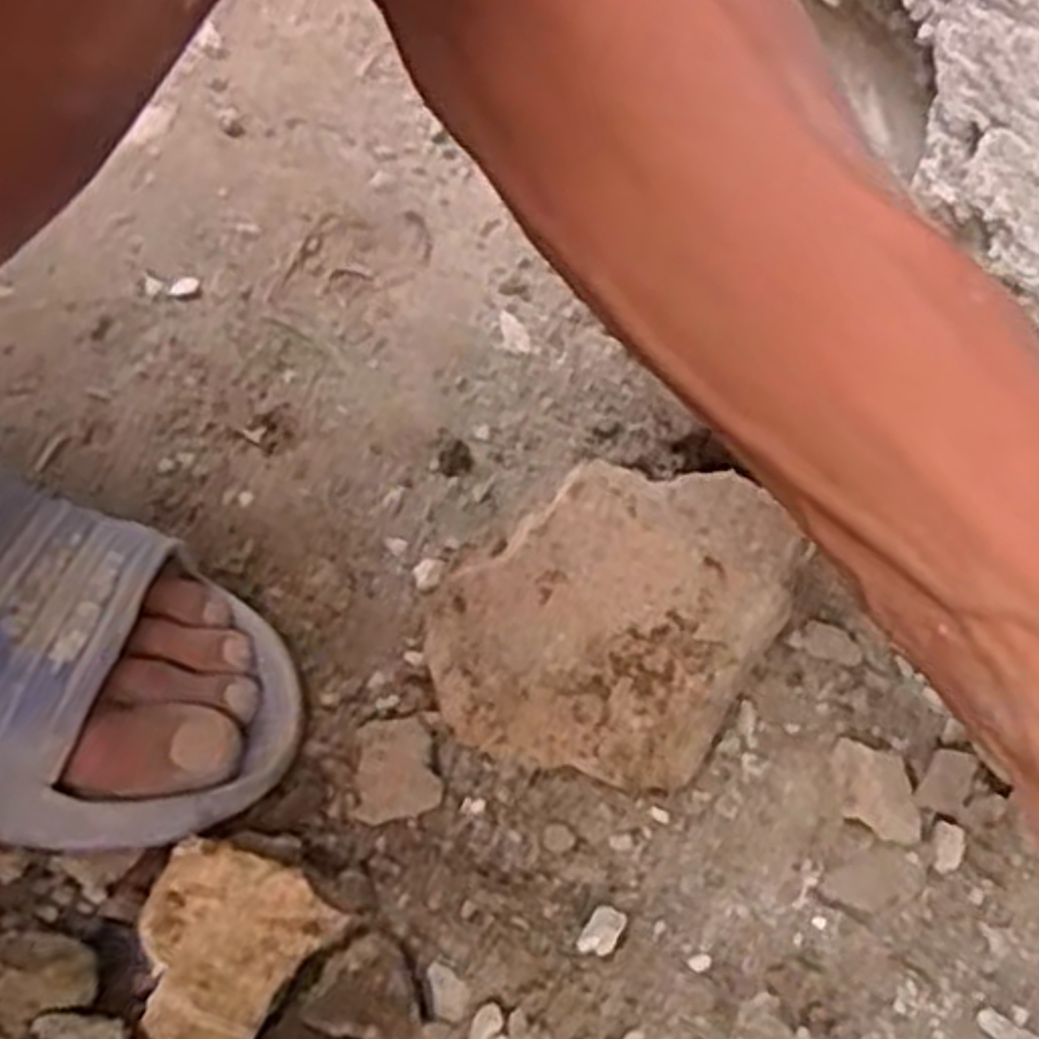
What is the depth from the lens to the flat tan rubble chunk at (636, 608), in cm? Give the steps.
Edges: (423, 615), (794, 615)
Actual size across the view: about 12.0 cm
Size in pixels = 794 - 423 = 371 px
Focal length: about 1290 px
Distance from the camera = focal length * actual size / size in pixels = 1290 * 12.0 / 371 = 41.7 cm
